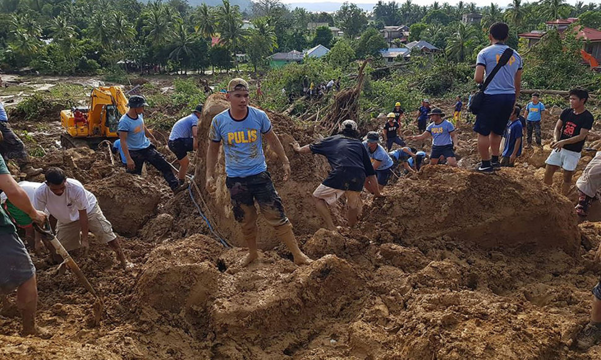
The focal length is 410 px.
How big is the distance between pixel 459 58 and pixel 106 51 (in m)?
35.9

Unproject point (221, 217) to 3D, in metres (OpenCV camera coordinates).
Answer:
(-1.11, 0.53, 5.69)

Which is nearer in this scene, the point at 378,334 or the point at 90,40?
the point at 378,334

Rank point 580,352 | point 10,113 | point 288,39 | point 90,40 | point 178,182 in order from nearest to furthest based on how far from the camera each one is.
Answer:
point 580,352
point 178,182
point 10,113
point 90,40
point 288,39

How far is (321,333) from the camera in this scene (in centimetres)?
337

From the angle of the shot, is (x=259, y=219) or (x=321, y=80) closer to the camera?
(x=259, y=219)

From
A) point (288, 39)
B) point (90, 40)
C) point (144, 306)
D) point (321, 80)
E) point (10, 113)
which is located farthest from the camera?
point (288, 39)

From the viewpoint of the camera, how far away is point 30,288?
3346 mm

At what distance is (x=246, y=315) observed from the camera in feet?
11.0

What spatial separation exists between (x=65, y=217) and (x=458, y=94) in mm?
24794

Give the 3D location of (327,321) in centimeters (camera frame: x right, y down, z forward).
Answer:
(23, 121, 347)

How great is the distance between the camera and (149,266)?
3875 millimetres

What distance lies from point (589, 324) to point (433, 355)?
1.28 meters

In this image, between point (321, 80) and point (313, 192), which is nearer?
point (313, 192)

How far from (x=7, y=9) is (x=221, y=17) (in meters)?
57.8

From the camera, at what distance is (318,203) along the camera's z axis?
5.16 meters

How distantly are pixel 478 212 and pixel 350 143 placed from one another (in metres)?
1.69

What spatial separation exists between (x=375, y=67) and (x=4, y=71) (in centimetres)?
3634

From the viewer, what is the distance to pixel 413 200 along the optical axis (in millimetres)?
4871

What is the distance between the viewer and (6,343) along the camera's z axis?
2793mm

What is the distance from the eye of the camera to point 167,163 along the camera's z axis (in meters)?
7.07

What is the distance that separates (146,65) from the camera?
44.8 m

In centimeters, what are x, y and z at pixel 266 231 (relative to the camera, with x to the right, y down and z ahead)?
(-43, 64, 508)
